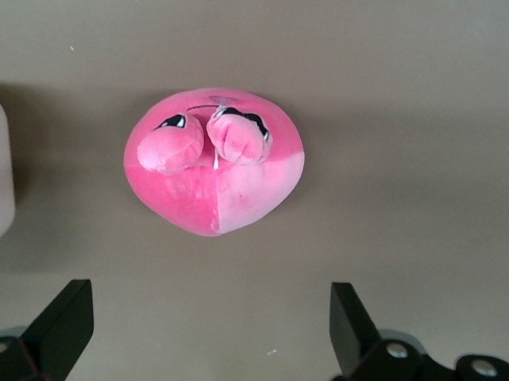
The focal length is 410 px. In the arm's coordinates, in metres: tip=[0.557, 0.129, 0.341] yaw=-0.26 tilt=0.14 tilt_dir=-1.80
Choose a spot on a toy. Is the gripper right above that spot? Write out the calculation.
Toy: pixel (213, 157)
Spot straight below the gripper: (227, 158)
Offset right in the picture ≈ -0.012 m
Offset up in the picture ≈ 0.002 m
Picture right, in the arm's axes = (cos(yaw), sin(yaw)) = (cos(-0.26), sin(-0.26)) = (0.966, -0.257)
Picture up, in the arm's axes = (-sin(yaw), cos(yaw)) = (0.257, 0.966)
Move = offset right · picture right + offset up · picture up = -0.012 · (0.966, -0.257) + 0.002 · (0.257, 0.966) = (-0.011, 0.005) m
Target = tip + move = (0.557, 0.129) + (-0.011, 0.005) = (0.546, 0.134) m
Distance to move = √((-0.011)² + 0.005²) = 0.012 m
Lined up (within 0.02 m)? 0.012 < 0.02, so yes
